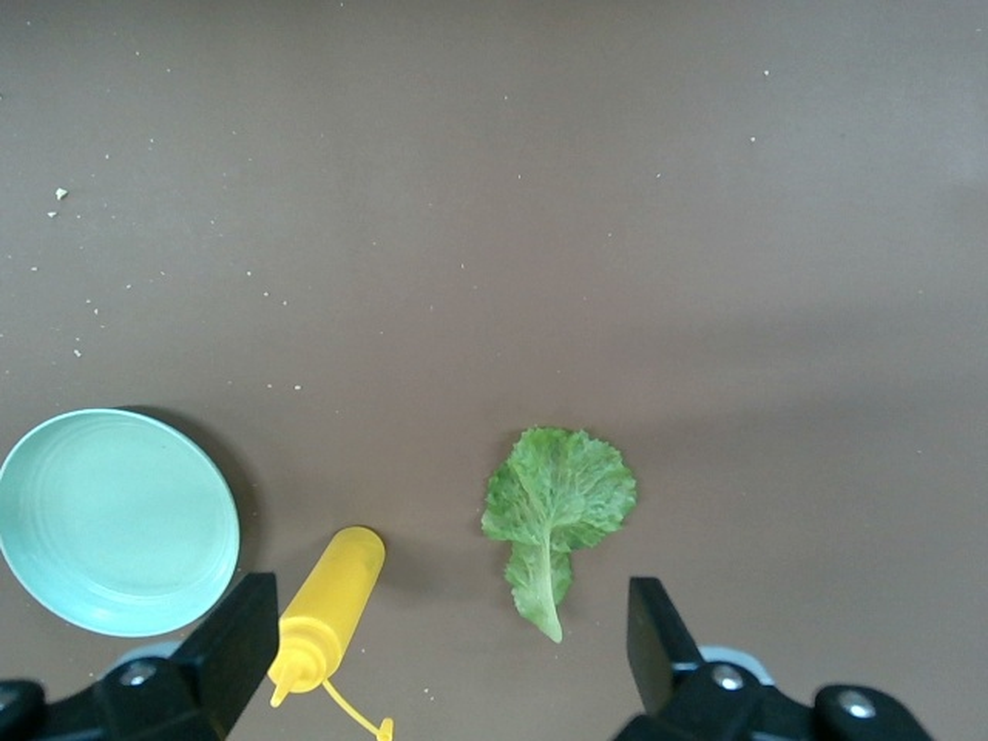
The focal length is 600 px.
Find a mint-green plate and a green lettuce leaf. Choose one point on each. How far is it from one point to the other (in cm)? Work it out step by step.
Mint-green plate: at (121, 533), depth ≈ 50.0 cm
Green lettuce leaf: at (561, 493), depth ≈ 47.1 cm
Difference across the image ≈ 37.0 cm
Depth difference = 50.0 − 47.1 = 2.9 cm
Total distance = √(difference across the image² + depth difference²) = √(37.0² + 2.9²) = 37.1 cm
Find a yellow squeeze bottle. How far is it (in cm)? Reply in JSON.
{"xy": [317, 625], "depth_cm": 36.3}
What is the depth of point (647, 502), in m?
0.489
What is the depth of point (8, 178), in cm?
45.0
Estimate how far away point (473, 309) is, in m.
0.460
